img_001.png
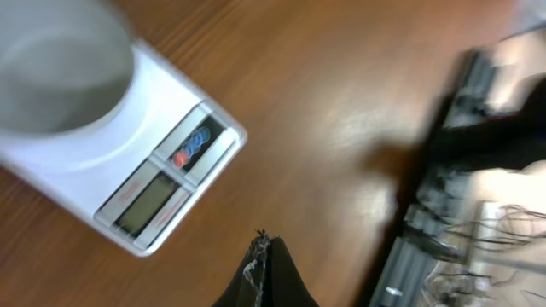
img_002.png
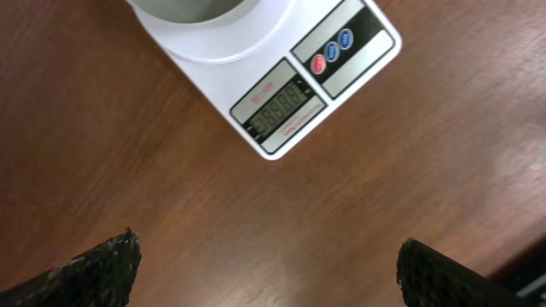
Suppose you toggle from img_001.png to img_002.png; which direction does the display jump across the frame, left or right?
right

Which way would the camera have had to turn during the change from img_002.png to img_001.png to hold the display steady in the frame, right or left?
left

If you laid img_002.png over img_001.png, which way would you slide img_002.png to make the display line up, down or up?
down

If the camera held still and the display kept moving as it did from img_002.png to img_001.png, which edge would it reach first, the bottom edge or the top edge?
the bottom edge

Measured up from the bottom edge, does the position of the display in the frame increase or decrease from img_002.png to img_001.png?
decrease

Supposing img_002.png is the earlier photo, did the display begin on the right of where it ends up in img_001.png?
yes

